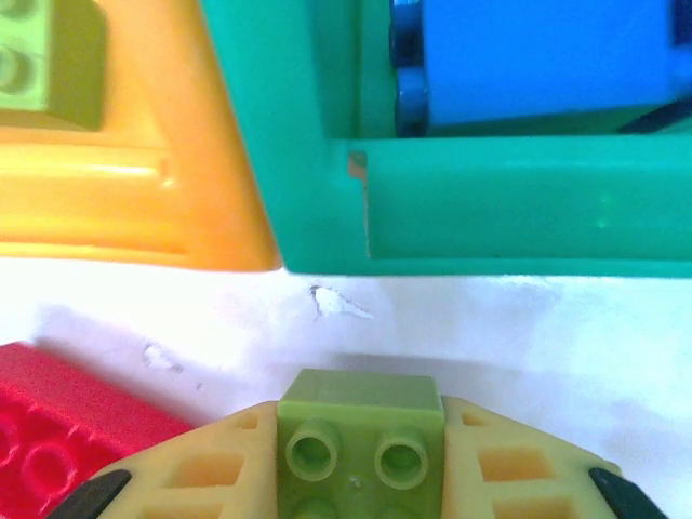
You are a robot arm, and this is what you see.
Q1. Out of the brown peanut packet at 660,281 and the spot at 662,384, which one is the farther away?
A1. No brown peanut packet in view, so I can't say.

Q2. Point to the green plastic bin.
A2. 487,205

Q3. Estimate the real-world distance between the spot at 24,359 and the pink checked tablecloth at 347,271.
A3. The camera can't see the pink checked tablecloth from here.

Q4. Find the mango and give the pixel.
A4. I'd need a view that shows the mango, and this one doesn't.

